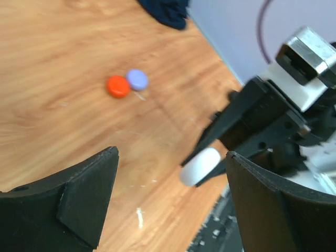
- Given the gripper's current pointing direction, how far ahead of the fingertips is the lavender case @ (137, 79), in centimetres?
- 28.3 centimetres
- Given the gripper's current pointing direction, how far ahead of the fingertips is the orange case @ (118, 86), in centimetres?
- 24.5 centimetres
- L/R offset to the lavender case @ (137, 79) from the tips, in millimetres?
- 78 millimetres left
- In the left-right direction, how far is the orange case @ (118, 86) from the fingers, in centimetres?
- 11.1 centimetres left
